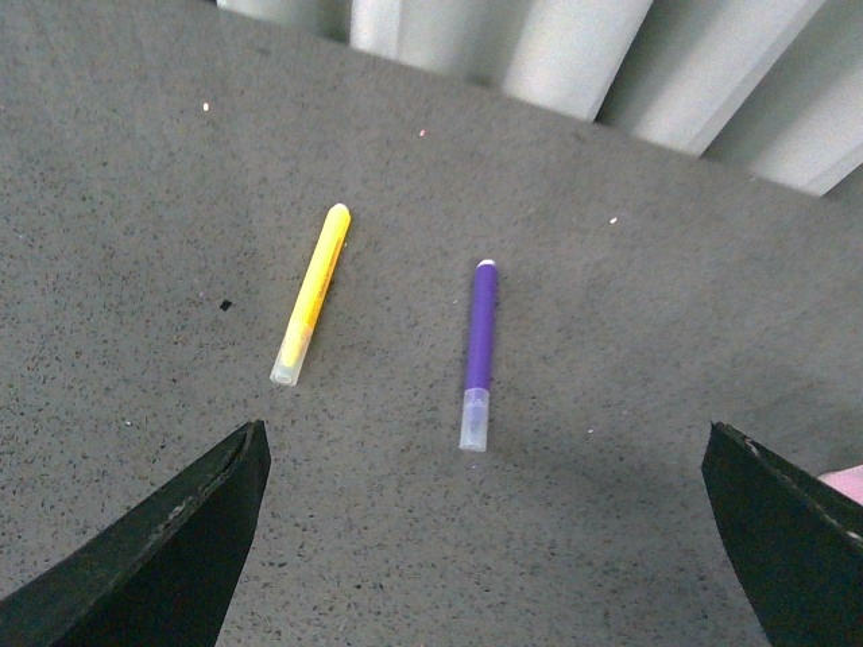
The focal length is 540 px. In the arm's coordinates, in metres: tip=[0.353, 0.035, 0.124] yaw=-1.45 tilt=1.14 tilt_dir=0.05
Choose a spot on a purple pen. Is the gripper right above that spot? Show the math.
Purple pen: at (475, 414)
Spot straight below the gripper: (375, 602)
Error right in the image ≈ 0.050 m
Error up in the image ≈ 0.101 m
Image right, in the arm's axes = (cos(yaw), sin(yaw)) = (cos(-1.45), sin(-1.45)) = (0.121, -0.993)
Image up, in the arm's axes = (-sin(yaw), cos(yaw)) = (0.993, 0.121)
Move = error right × image right + error up × image up = 0.050 × (0.121, -0.993) + 0.101 × (0.993, 0.121) = (0.106, -0.037) m
Goal = tip + move = (0.353, 0.035) + (0.106, -0.037) = (0.459, -0.002) m
Length of the move = √(0.106² + (-0.037)²) = 0.112 m
Lined up (within 0.02 m)? 0.112 ≥ 0.02, so no
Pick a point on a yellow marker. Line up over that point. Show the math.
Yellow marker: at (310, 299)
Spot straight below the gripper: (375, 602)
Error right in the image ≈ -0.054 m
Error up in the image ≈ 0.165 m
Image right, in the arm's axes = (cos(yaw), sin(yaw)) = (cos(-1.45), sin(-1.45)) = (0.121, -0.993)
Image up, in the arm's axes = (-sin(yaw), cos(yaw)) = (0.993, 0.121)
Move = error right × image right + error up × image up = -0.054 × (0.121, -0.993) + 0.165 × (0.993, 0.121) = (0.157, 0.074) m
Goal = tip + move = (0.353, 0.035) + (0.157, 0.074) = (0.510, 0.109) m
Length of the move = √(0.157² + 0.074²) = 0.174 m
Lined up already (within 0.02 m)? 0.174 ≥ 0.02, so no
